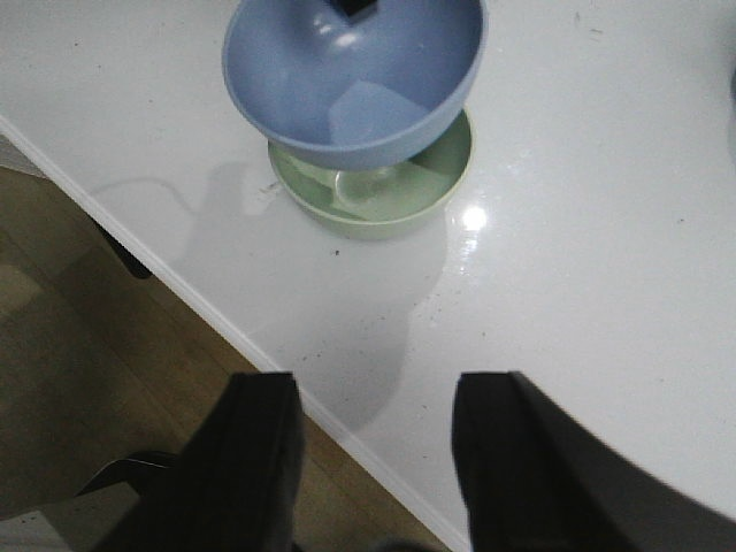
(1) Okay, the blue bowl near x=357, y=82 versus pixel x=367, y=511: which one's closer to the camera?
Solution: I'd say the blue bowl near x=357, y=82.
